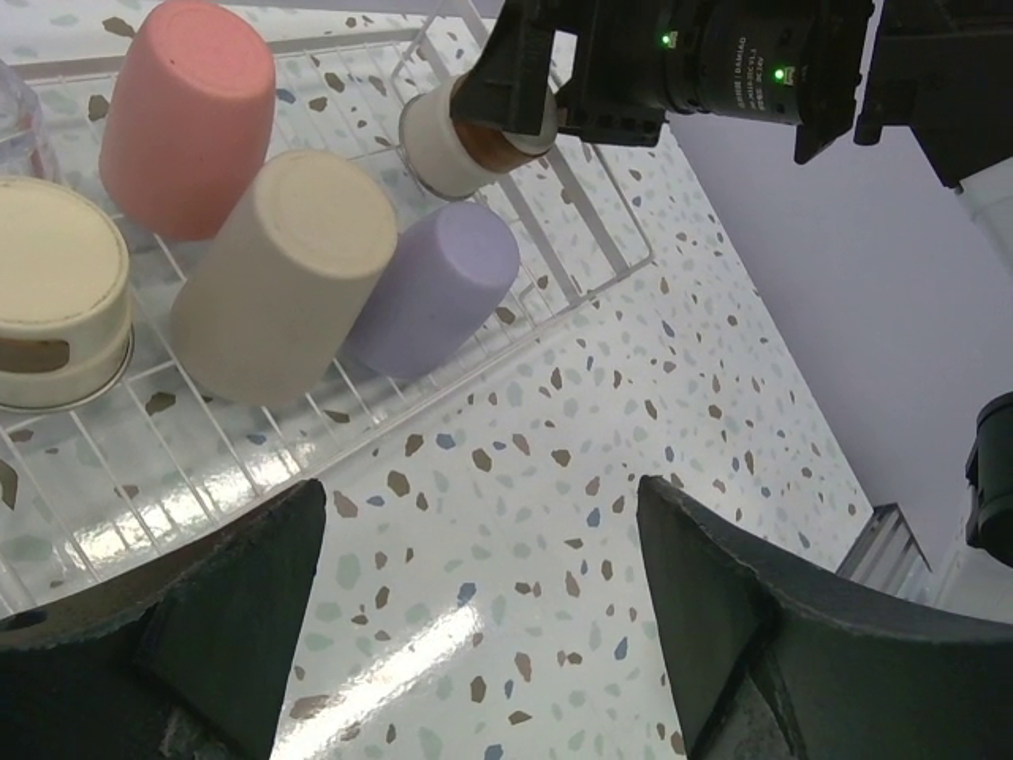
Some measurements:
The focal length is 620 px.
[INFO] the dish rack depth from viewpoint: 0.325 m
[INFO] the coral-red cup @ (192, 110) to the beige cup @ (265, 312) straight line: 0.096 m
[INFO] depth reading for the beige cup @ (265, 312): 0.263 m
